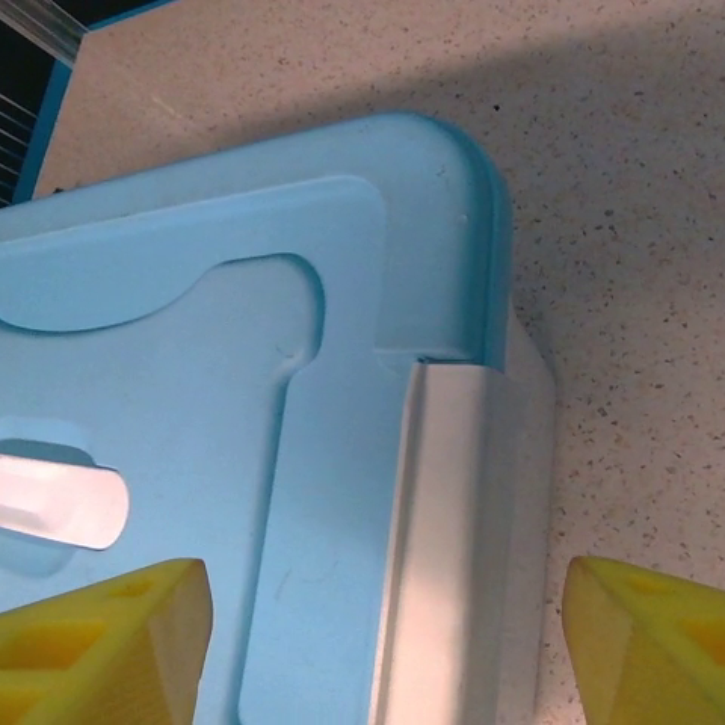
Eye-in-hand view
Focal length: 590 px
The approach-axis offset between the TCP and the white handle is nine centimetres.
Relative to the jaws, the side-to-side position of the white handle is twelve centimetres left.
